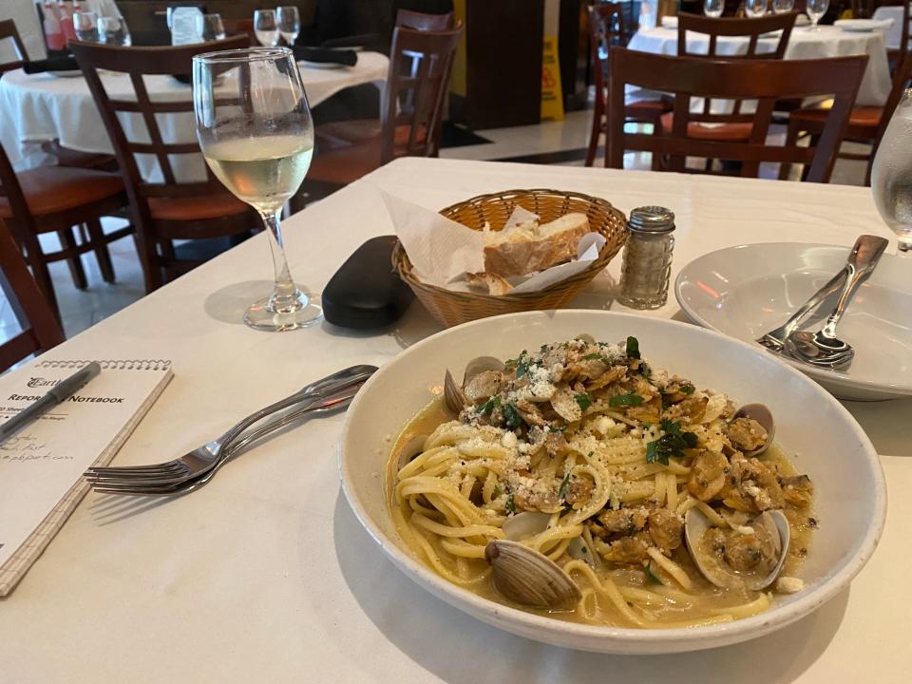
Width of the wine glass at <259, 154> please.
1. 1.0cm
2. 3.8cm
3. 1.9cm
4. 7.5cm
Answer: 4. 7.5cm
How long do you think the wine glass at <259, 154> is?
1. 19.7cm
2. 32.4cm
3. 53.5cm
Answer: 1. 19.7cm
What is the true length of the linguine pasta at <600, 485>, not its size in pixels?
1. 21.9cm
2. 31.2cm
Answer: 1. 21.9cm
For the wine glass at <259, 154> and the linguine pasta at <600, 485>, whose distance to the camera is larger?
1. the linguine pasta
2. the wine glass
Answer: 2. the wine glass
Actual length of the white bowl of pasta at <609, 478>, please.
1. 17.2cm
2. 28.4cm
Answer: 2. 28.4cm
